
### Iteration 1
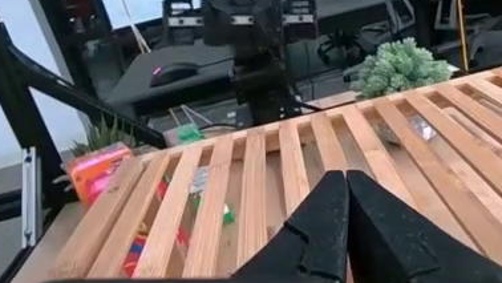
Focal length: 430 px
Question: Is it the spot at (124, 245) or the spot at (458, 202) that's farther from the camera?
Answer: the spot at (124, 245)

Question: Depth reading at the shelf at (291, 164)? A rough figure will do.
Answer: roughly 290 mm


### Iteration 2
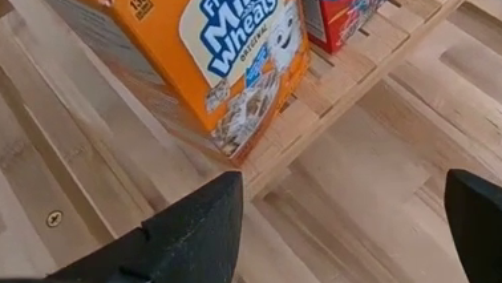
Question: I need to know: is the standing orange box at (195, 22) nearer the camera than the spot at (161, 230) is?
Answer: nope

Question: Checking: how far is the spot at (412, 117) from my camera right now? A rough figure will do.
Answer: roughly 378 mm

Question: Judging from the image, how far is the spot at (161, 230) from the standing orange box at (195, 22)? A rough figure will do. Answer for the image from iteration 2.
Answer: roughly 79 mm

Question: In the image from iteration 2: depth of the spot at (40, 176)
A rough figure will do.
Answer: roughly 242 mm

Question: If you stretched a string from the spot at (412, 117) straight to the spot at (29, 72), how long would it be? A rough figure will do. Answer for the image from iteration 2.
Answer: roughly 298 mm

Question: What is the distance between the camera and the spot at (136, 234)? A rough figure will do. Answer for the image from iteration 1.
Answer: roughly 276 mm

